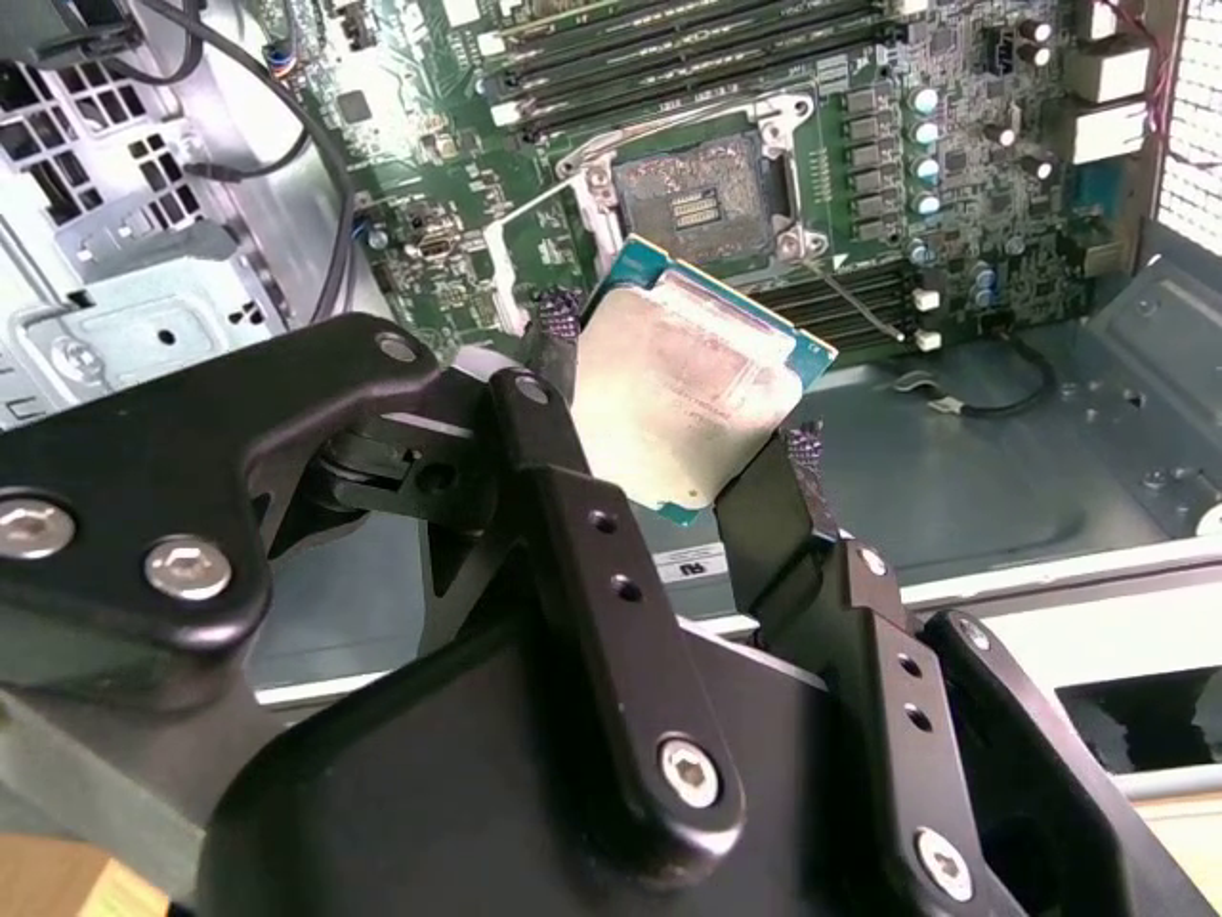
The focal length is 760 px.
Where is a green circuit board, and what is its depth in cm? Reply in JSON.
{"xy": [736, 132], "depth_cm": 29.4}
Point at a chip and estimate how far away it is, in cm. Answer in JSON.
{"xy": [697, 201], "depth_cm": 31.0}
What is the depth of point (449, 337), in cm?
35.1
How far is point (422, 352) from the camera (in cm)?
10.6
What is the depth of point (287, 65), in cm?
27.1
